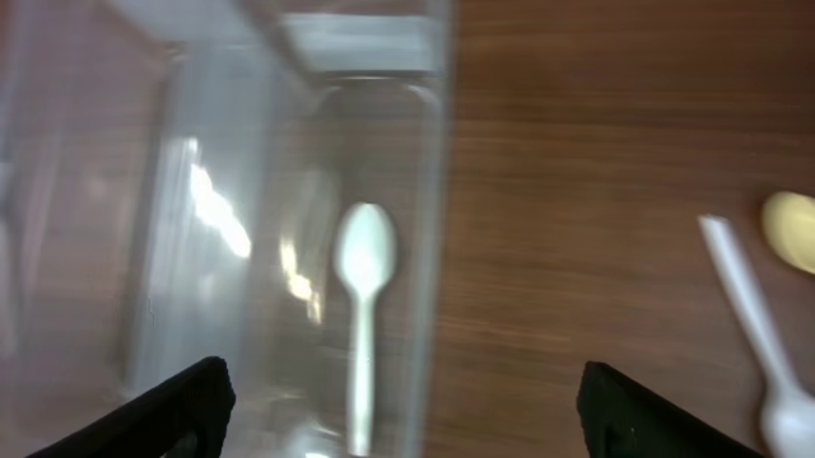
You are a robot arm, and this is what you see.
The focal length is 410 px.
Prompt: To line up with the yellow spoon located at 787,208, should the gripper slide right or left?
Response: right

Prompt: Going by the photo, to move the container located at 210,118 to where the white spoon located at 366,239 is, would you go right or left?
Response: right

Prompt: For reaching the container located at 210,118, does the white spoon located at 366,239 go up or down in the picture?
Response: up

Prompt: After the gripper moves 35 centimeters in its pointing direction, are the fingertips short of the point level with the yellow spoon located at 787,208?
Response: no

